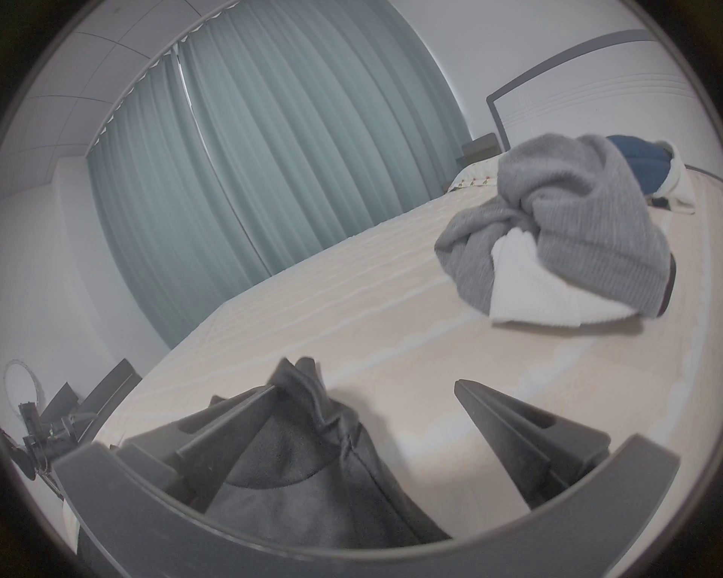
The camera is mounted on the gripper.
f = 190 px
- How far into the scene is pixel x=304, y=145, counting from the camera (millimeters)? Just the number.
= 1026
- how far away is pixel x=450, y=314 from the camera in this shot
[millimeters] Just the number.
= 162
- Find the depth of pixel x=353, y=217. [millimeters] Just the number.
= 1207
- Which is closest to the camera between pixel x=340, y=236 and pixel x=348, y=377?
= pixel x=348, y=377
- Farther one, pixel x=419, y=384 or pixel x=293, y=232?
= pixel x=293, y=232
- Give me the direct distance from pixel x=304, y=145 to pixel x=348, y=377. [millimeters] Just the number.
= 1353
